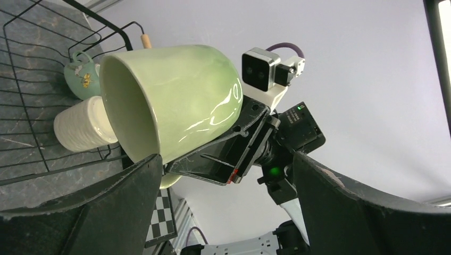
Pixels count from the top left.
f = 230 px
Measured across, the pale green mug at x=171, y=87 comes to 0.078 m.
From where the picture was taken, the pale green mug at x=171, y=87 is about 0.144 m away.
